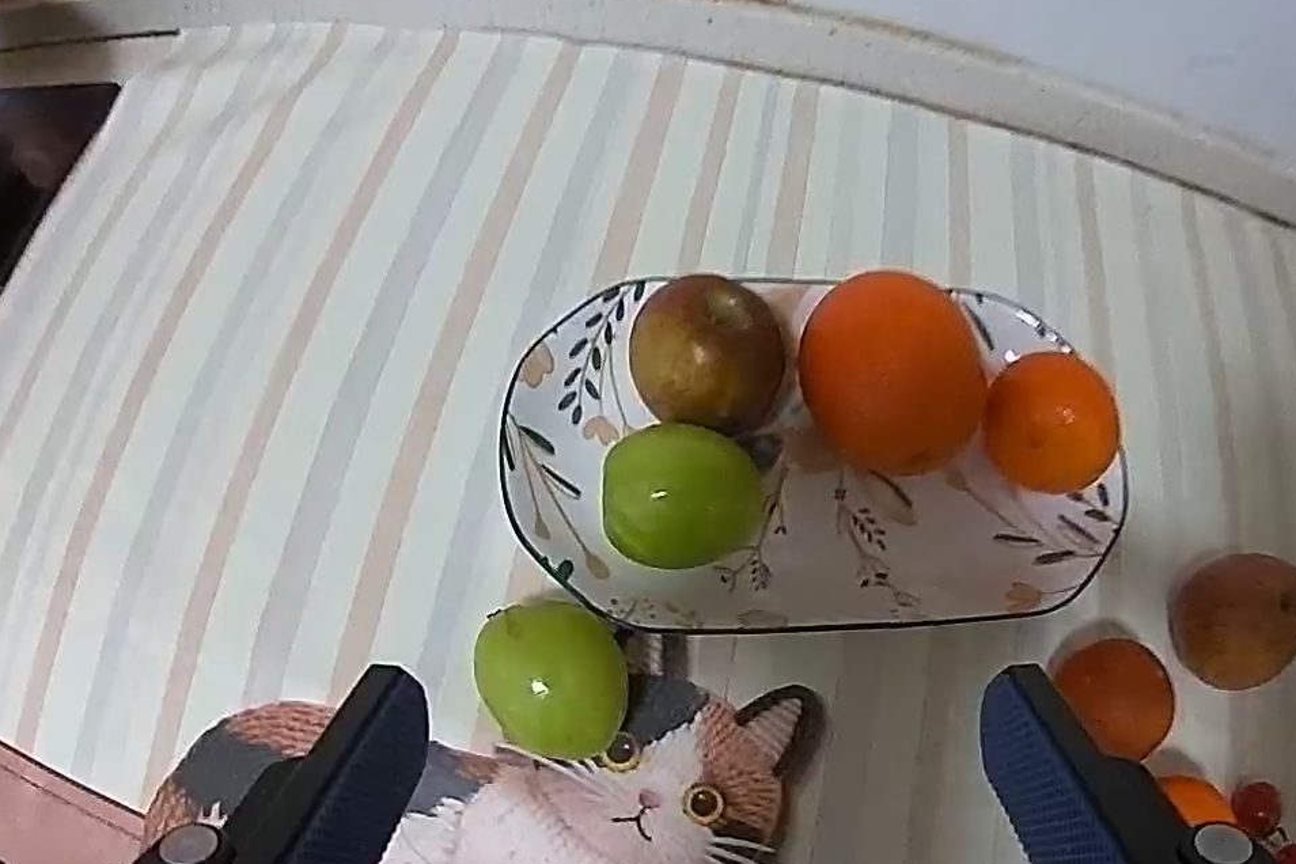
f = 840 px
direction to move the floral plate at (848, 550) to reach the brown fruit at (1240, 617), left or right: right
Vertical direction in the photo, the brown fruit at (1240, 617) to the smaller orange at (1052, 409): up.
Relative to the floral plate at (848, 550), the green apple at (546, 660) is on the left in the image.
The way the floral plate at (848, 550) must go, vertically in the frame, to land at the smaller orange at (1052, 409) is up.
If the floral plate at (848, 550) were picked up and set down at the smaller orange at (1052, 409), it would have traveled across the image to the right.
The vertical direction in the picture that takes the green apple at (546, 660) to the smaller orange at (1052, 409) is up.
